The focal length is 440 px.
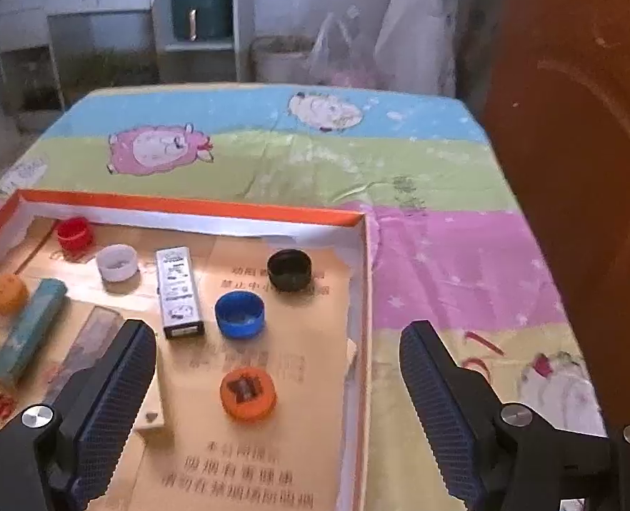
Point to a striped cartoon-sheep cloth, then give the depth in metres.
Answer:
(290, 144), 0.443 metres

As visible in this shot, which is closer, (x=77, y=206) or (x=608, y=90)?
(x=77, y=206)

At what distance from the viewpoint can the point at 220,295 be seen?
290 millimetres

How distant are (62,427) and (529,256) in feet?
1.16

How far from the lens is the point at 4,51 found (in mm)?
1465

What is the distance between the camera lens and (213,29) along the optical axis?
1537 millimetres

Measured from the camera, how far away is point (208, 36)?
155.4cm

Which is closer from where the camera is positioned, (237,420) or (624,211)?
(237,420)

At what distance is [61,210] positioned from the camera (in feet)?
1.09

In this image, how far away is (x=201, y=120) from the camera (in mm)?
485

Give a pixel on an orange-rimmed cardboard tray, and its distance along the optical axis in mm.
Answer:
(190, 205), 319 mm

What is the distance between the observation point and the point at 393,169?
422 millimetres

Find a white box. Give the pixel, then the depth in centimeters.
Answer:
(179, 292), 27.2 centimeters

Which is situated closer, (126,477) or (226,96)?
(126,477)

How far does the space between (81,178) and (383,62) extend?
1.24 m

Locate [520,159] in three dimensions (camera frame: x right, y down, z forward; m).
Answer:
(0.435, -0.191, 0.842)

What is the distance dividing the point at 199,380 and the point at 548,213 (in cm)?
72.1

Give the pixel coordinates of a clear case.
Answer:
[90,342]

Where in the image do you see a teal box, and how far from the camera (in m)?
(29, 330), 0.240 m

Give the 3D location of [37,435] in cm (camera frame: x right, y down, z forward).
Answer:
(-5.0, 3.5, 6.5)

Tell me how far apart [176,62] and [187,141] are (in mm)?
1417

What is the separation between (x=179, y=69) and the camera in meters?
1.65
